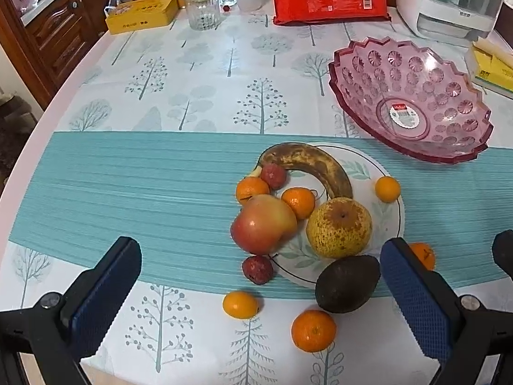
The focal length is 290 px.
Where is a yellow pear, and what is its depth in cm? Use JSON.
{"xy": [339, 227], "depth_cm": 27.6}
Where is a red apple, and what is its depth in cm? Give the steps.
Pixel: (263, 224)
Opposite edges: (241, 247), (285, 202)
Size in pixels = √((285 - 241)² + (247 - 202)²) = 63 px
True size ≈ 6.5 cm
Distance = focal length × true size / size in pixels = 290 × 6.5 / 63 = 29.9 cm
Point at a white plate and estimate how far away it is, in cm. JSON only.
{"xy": [392, 216], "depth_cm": 33.8}
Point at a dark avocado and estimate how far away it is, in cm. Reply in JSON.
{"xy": [346, 284], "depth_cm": 24.9}
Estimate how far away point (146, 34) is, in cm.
63.0
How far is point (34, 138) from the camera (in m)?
0.456
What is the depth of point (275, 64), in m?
0.521
